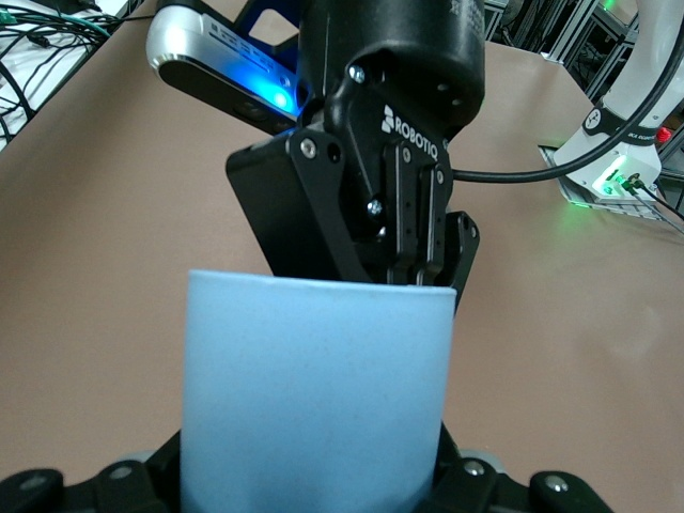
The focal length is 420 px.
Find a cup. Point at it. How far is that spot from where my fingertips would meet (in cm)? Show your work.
Where the fingertips would meet: at (319, 417), depth ≈ 16.4 cm
Cup: at (315, 395), depth ≈ 9.5 cm
Ahead = object depth − fingertip depth = 9.5 − 16.4 = -6.9 cm
Right of the fingertips ≈ 0.4 cm
Down from the fingertips ≈ -3.1 cm
Distance = √(ahead² + right² + down²) = √((-6.9)² + 0.4² + (-3.1)²) = 7.6 cm
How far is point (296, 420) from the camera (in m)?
0.095
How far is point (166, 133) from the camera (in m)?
0.667
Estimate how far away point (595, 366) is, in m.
0.542
